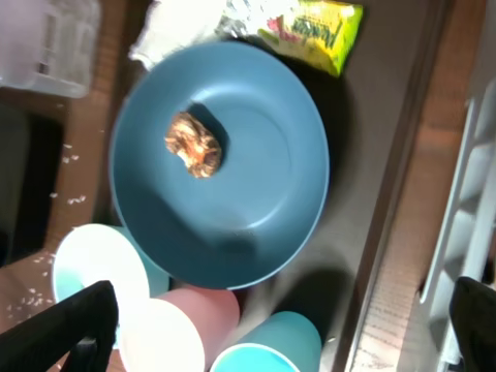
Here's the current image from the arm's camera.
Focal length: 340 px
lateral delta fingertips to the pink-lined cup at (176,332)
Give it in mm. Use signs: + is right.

-80

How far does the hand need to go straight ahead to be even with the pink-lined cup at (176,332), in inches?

4.2

